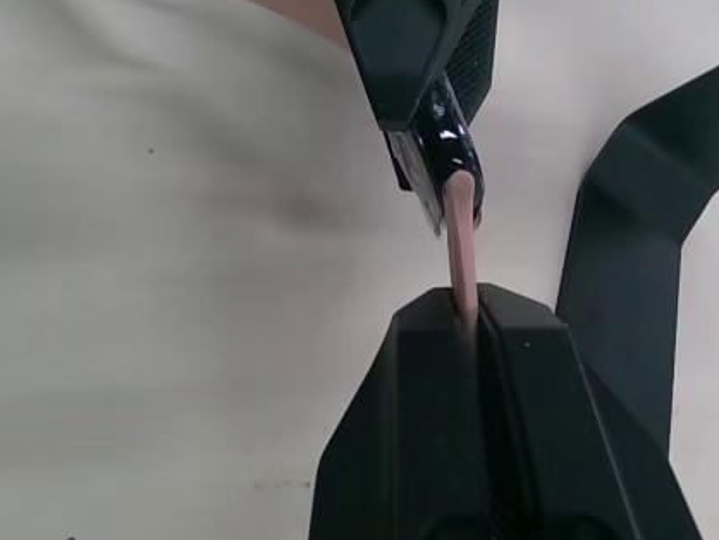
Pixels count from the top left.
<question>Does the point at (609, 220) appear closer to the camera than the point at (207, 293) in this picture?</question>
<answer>No</answer>
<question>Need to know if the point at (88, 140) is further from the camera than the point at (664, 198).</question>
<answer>No</answer>
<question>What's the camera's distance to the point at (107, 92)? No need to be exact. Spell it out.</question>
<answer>Sixteen centimetres</answer>
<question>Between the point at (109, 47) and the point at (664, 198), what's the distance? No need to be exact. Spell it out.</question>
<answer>Nineteen centimetres</answer>
